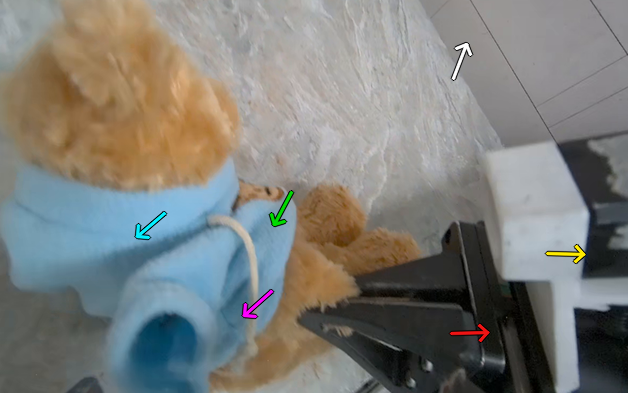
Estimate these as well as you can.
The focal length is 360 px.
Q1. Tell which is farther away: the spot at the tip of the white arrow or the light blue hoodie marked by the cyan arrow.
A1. the spot at the tip of the white arrow

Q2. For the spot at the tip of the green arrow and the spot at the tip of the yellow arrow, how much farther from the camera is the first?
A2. 2.4 inches

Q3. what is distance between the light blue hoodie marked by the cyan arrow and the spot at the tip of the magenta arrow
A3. 2.1 inches

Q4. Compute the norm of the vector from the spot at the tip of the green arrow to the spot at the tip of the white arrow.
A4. 25.8 inches

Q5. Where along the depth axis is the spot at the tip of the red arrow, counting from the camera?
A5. 6.2 inches

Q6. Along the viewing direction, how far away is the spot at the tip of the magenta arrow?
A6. 5.8 inches

